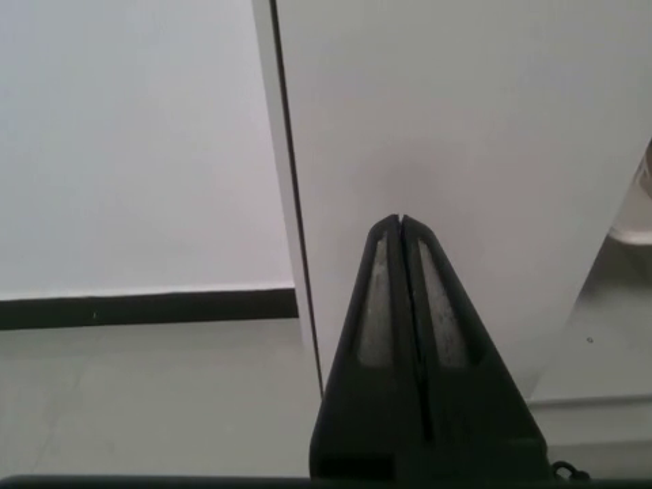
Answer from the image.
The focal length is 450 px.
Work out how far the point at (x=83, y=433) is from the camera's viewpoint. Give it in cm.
58.8
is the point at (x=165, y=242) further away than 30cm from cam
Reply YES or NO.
YES
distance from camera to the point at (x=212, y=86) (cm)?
46.8
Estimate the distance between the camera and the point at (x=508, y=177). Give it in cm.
25.3
